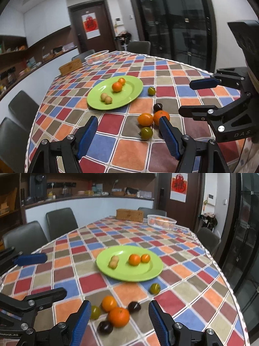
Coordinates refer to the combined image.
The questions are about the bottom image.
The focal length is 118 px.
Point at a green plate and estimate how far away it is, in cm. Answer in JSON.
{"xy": [149, 272], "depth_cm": 34.0}
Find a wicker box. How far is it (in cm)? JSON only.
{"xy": [130, 214], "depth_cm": 98.3}
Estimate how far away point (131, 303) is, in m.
0.237
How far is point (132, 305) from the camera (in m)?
0.235
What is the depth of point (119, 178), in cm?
180.3
